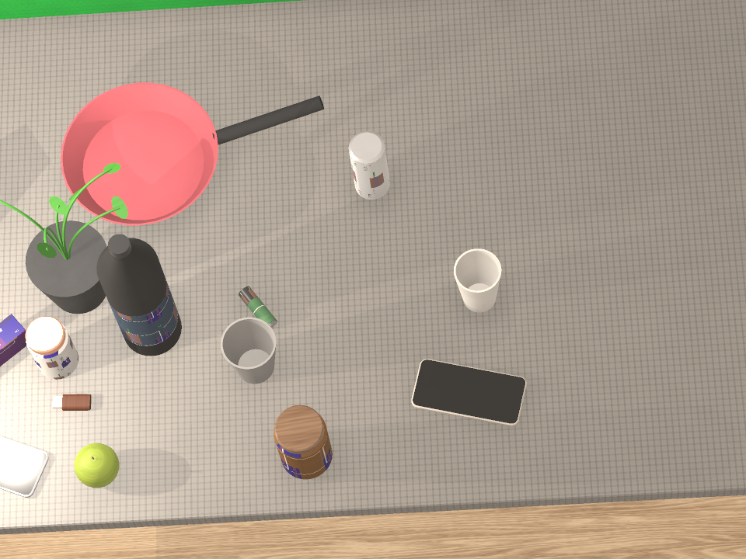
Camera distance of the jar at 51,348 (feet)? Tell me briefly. Roughly 11.8 feet.
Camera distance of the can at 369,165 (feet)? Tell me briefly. Roughly 12.0 feet.
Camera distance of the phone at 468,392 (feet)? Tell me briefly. Roughly 11.9 feet.
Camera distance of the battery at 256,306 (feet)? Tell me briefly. Roughly 12.1 feet.
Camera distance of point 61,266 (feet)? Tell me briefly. Roughly 12.0 feet.
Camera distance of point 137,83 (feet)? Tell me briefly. Roughly 12.6 feet.
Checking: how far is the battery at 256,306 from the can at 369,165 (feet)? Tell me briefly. Best guess: 0.9 feet.
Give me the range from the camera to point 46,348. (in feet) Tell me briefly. Estimated at 11.8 feet.
